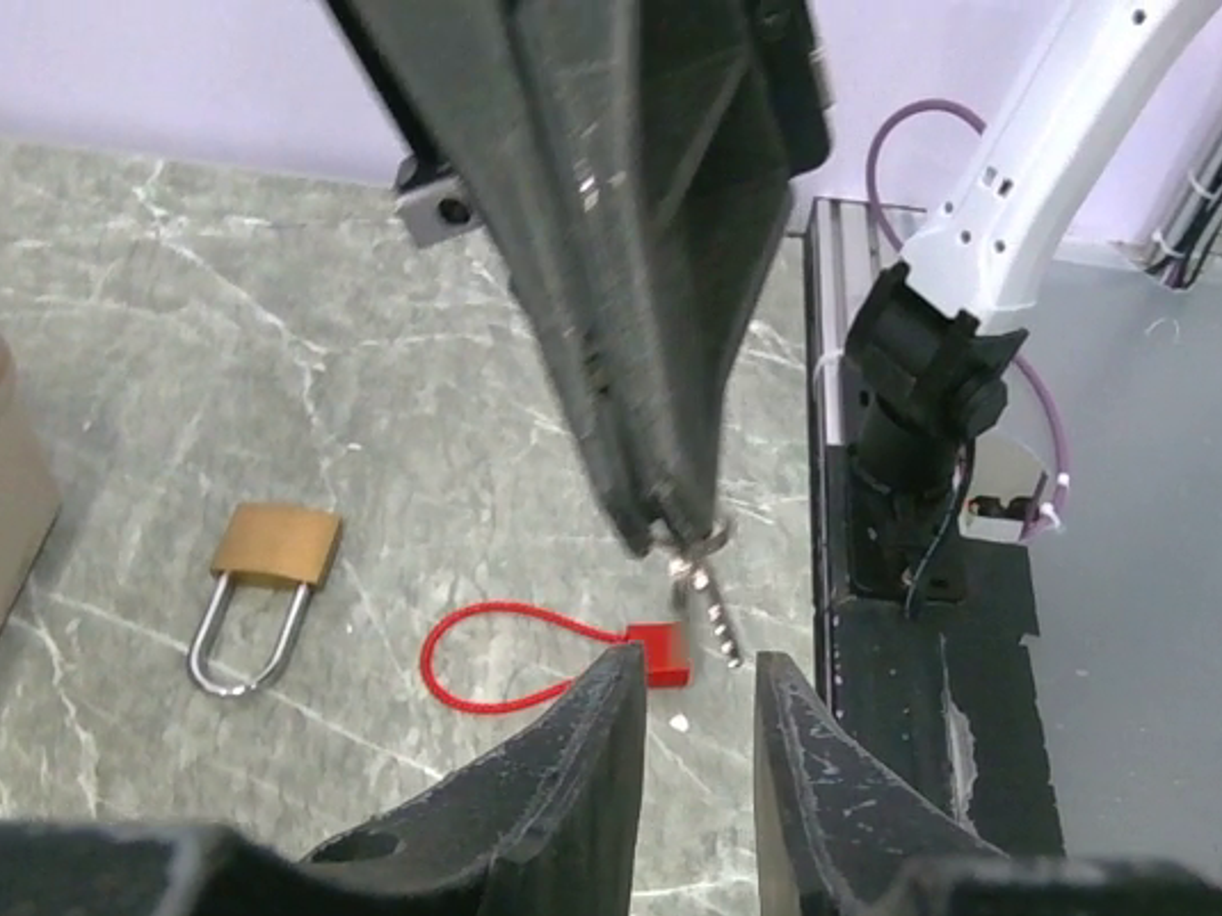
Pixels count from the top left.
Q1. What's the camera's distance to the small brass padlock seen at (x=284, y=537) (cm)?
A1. 53.3 cm.

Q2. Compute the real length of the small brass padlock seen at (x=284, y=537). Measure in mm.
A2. 110 mm.

